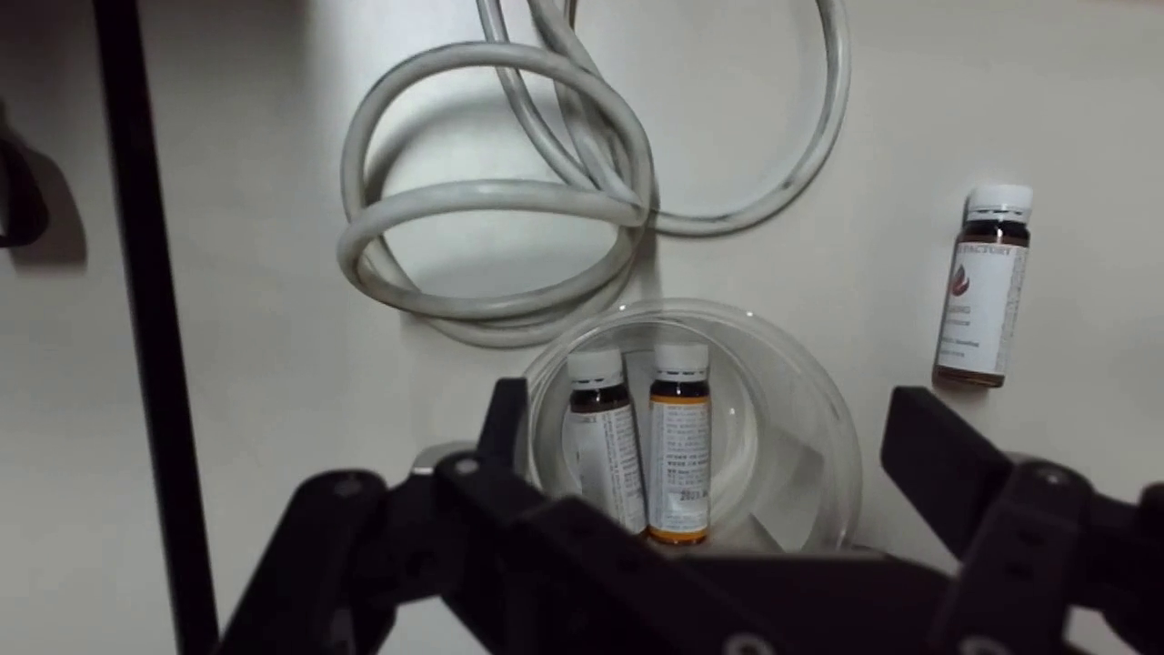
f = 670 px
Operator: Guess how far the small white-labelled bottle near x=988, y=269 is from the lens. Give it in cm. A rough figure will do.
Robot: ~26 cm
Operator: how long the small white-labelled bottle near x=988, y=269 is? Give it in cm. A rough figure will do.
Robot: ~8 cm
